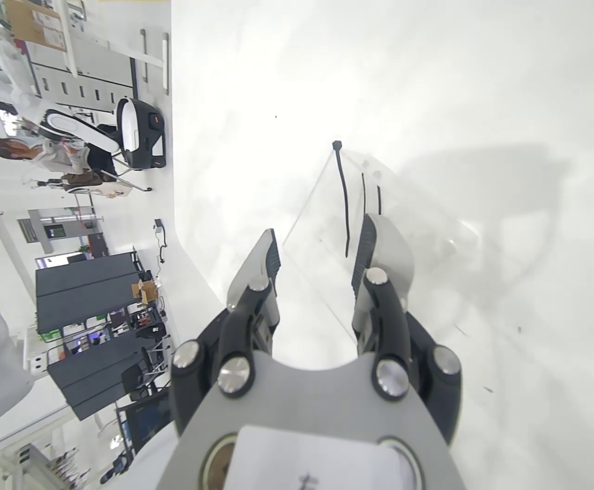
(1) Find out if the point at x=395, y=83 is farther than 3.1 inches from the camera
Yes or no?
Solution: yes
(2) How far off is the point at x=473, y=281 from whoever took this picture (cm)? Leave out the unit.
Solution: 12.2
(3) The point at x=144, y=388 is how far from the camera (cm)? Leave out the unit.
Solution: 352.1
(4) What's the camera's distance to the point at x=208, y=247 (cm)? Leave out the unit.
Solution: 37.1
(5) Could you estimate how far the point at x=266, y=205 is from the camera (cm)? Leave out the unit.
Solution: 24.3
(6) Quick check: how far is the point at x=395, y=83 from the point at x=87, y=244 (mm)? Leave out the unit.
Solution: 6542
